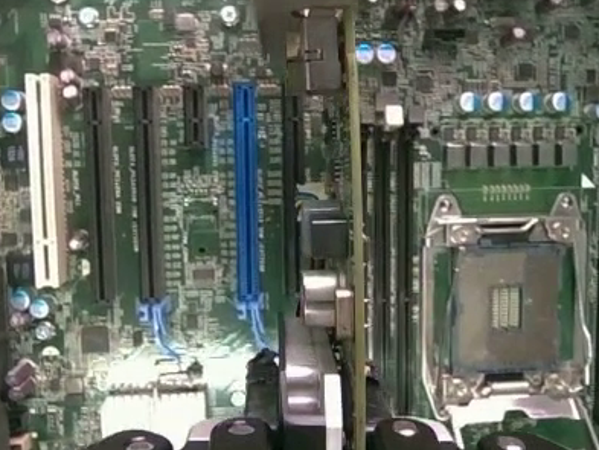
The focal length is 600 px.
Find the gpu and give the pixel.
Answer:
[331,218]

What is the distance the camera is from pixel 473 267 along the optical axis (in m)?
0.27

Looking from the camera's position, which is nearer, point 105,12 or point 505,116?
point 105,12

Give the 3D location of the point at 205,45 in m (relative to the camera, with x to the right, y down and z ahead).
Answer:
(-0.040, -0.076, 0.248)

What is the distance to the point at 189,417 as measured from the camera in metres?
0.26

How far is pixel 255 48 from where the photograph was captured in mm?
249

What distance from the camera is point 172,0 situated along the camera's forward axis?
24.4 centimetres

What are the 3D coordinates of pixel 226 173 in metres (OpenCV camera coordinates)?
(-0.031, -0.022, 0.255)

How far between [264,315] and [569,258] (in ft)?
0.46

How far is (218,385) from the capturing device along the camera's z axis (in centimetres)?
26.6

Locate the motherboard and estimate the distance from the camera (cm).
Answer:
(191,234), 25.7 cm

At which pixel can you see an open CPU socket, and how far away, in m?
[505,301], 0.275 m

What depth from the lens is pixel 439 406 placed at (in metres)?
0.27

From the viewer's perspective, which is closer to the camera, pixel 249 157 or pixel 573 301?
pixel 249 157

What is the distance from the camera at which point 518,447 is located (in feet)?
0.34

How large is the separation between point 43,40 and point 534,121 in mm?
213

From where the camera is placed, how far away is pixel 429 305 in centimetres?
27.1

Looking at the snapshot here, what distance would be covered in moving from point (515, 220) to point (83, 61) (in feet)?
0.65
